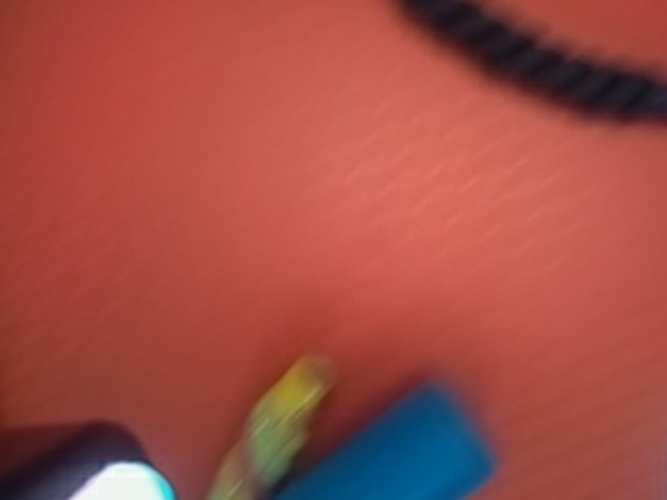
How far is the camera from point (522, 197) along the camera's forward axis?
8.22 inches

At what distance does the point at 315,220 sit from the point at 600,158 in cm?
9.3

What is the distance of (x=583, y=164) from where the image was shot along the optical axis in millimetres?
207

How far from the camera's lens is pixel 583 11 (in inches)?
8.14

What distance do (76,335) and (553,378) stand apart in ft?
0.490

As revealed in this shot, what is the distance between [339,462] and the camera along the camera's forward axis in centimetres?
19.3

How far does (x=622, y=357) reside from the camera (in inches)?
8.12

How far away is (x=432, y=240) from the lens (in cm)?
21.1

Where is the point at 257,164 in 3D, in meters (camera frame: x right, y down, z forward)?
(-0.024, -0.027, 0.215)

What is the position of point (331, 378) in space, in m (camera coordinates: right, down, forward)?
(-0.001, 0.040, 0.214)

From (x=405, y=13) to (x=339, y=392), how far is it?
0.121m

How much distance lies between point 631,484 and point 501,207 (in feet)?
0.321

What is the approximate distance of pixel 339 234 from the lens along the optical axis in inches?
8.40

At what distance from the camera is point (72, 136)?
0.722 ft

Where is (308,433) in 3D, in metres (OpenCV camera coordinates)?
(-0.008, 0.057, 0.214)

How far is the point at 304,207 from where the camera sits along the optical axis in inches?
8.44

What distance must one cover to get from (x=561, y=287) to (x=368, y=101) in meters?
0.085

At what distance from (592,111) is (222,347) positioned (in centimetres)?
13.7
